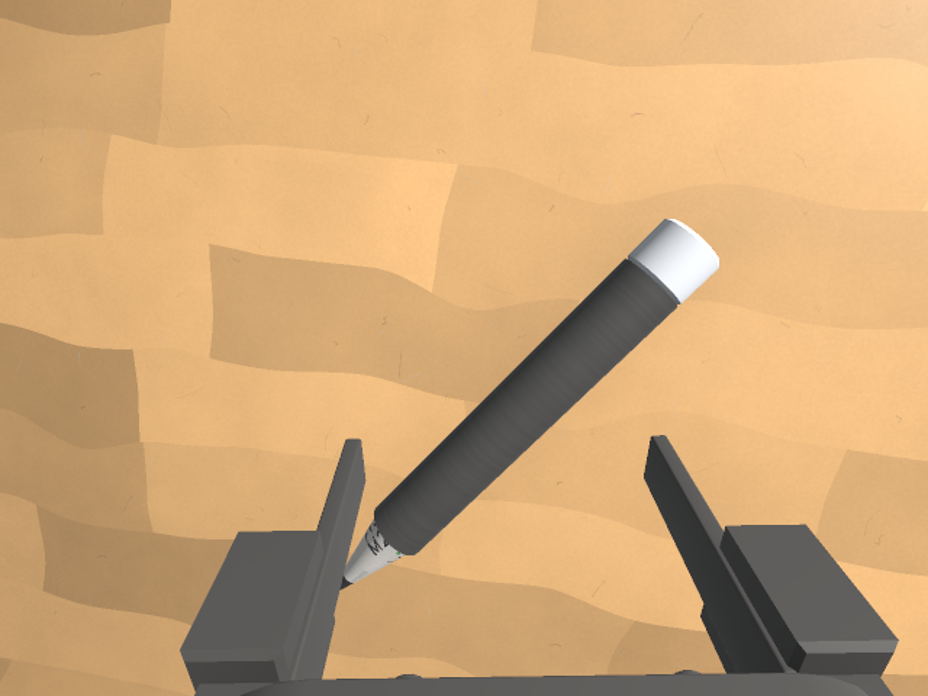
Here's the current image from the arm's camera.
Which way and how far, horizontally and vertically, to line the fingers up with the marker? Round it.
right: 0.01 m; up: 0.01 m
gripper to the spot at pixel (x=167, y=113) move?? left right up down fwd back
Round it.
left: 0.09 m; up: 0.07 m; forward: 0.07 m
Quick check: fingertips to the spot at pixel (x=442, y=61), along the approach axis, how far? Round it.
0.06 m
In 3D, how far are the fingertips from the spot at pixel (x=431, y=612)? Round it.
0.07 m
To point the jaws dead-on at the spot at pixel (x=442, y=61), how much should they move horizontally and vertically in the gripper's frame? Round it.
left: 0.01 m; up: 0.08 m
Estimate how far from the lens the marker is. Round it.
0.13 m
